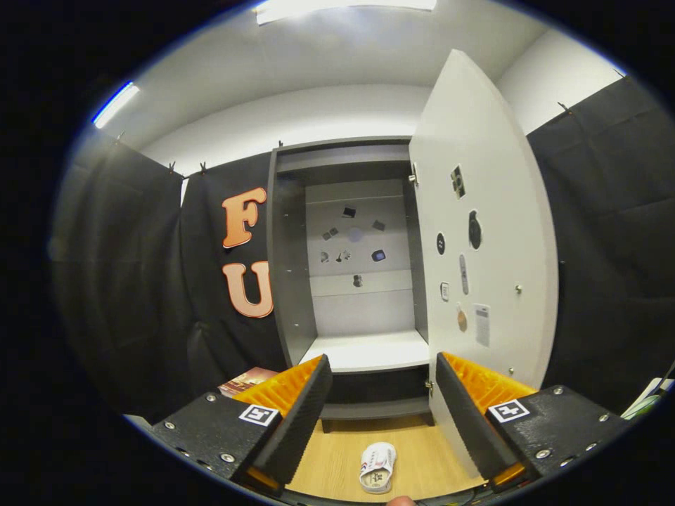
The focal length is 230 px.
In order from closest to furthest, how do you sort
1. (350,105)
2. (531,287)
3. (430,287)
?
(531,287), (430,287), (350,105)

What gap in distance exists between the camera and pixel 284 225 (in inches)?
24.05

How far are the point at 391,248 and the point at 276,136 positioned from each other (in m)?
1.044

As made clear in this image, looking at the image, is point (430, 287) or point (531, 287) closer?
point (531, 287)

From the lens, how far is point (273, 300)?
51.3cm

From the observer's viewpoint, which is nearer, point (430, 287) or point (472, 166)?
point (472, 166)

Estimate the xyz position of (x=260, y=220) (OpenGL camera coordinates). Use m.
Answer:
(-0.371, 0.177, -1.051)

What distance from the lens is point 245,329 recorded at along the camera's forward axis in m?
1.061

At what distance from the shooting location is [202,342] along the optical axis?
38.43 inches

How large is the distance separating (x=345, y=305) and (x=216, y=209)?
86.8 centimetres

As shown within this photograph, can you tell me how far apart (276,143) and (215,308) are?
1.074 m

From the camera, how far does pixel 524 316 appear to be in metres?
0.143

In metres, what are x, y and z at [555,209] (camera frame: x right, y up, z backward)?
(1.012, 0.267, -0.713)

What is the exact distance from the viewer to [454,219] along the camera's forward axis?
300mm

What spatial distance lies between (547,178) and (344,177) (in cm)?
101.7

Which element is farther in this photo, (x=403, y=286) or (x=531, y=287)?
(x=403, y=286)

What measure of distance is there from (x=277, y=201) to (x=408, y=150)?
0.372m

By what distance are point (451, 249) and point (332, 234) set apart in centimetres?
55.9

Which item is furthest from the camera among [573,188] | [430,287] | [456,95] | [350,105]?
[350,105]

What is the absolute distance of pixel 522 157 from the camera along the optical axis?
127mm

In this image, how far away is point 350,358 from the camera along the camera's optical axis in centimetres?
57.1

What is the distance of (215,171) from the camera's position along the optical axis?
1113 mm

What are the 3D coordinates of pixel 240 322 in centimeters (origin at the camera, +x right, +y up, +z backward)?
(-51.6, -39.1, -106.4)
